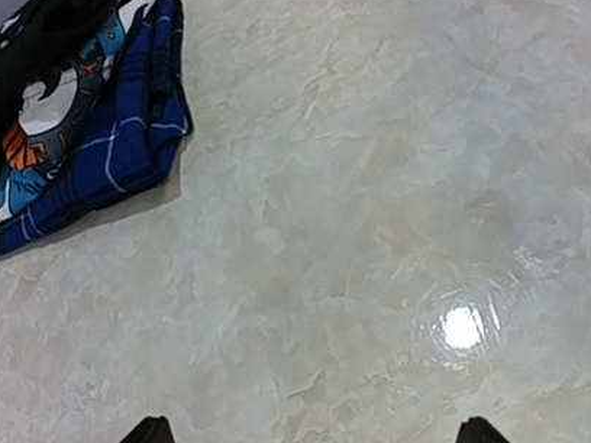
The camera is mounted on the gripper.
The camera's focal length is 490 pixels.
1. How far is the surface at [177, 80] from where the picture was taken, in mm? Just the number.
428
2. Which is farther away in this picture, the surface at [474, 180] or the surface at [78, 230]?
surface at [78, 230]
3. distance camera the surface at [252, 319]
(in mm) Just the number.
323
